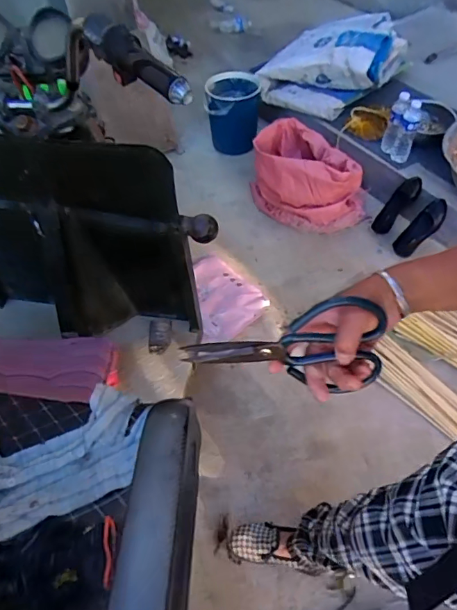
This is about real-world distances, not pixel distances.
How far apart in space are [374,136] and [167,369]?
4.373 feet

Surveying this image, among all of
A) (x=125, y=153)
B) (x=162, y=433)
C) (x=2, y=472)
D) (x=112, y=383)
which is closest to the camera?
(x=162, y=433)

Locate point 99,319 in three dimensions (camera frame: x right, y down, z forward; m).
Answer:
(-0.335, 0.039, 1.178)

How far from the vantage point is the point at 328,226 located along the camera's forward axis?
1682 mm

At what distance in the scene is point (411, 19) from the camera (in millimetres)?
2359

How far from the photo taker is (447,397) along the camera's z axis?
1.26 meters

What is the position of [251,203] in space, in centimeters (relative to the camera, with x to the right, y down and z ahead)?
(9.4, -40.8, 182.9)

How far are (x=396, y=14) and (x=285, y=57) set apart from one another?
861 mm

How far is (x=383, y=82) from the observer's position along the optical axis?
6.409 ft

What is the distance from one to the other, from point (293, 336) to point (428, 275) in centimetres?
14.2

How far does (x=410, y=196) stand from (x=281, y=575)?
125.1 centimetres

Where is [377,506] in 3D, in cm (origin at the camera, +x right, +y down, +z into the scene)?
(22.4, 30.3, 68.1)

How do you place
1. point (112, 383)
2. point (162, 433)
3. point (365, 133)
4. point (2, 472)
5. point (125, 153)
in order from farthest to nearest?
1. point (365, 133)
2. point (112, 383)
3. point (125, 153)
4. point (2, 472)
5. point (162, 433)

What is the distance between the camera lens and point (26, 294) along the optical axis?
1.26m

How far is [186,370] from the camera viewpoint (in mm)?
1127

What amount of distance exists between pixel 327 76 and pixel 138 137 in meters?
0.85

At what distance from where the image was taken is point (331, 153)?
167.4 centimetres

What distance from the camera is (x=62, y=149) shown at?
77.8 centimetres

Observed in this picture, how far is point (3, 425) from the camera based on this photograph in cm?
64.9

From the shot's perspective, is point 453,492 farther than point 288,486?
No

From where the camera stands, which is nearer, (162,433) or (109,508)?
(162,433)

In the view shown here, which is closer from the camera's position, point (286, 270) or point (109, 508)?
point (109, 508)

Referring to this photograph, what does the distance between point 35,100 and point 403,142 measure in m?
1.33
